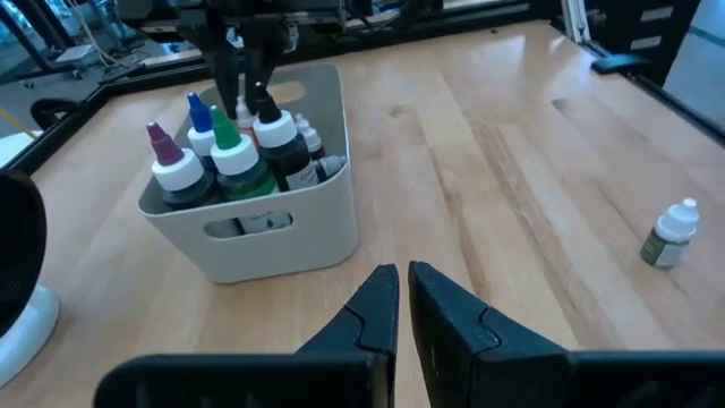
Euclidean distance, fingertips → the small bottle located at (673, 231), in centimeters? 20.1 centimeters
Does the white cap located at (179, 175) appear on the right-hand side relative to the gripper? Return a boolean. False
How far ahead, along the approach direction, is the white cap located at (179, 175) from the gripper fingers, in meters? 0.122 meters
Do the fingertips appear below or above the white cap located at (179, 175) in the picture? Below
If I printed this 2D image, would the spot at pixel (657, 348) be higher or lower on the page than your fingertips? Lower
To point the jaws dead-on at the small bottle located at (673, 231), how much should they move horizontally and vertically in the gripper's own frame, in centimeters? Right 17.1 centimeters, down 3.0 centimeters
